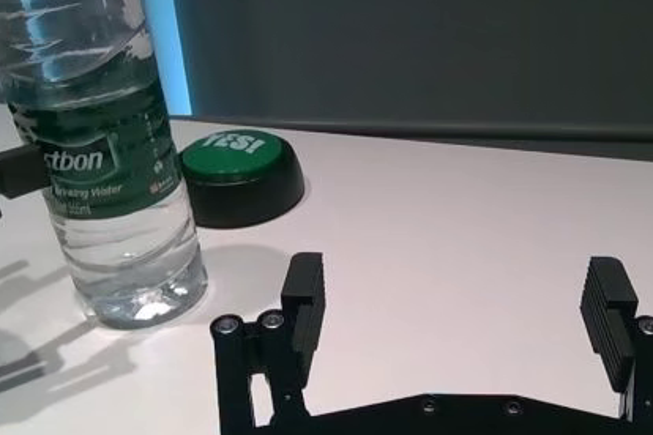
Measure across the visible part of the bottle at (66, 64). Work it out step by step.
Actual size ≈ 5.9 cm
Endpoints: (1, 84), (149, 41)
Size in the image = √((149 - 1)² + (84 - 41)²) = 154 px
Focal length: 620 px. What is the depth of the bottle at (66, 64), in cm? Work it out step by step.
Distance from the camera = focal length × actual size / size in the image = 620 × 5.9 / 154 = 23.8 cm
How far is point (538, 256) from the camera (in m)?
0.365
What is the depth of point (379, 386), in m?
0.280
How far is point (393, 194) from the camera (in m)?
0.426
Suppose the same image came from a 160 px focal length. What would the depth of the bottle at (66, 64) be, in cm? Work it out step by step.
Distance from the camera = focal length × actual size / size in the image = 160 × 5.9 / 154 = 6.1 cm
